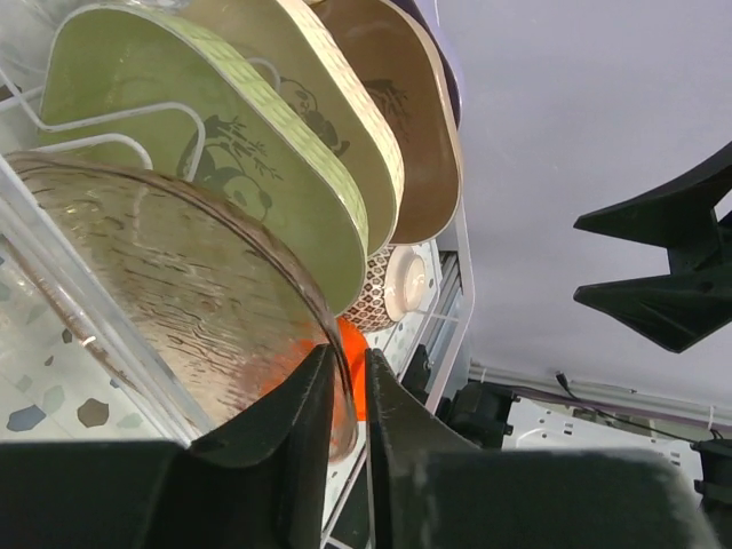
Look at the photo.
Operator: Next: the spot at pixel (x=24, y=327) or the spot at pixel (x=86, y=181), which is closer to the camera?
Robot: The spot at pixel (x=86, y=181).
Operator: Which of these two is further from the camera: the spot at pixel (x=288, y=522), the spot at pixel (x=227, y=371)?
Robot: The spot at pixel (x=227, y=371).
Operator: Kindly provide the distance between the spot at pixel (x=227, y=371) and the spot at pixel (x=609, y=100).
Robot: 0.558 m.
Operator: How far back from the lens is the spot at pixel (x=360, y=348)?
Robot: 0.364 m.
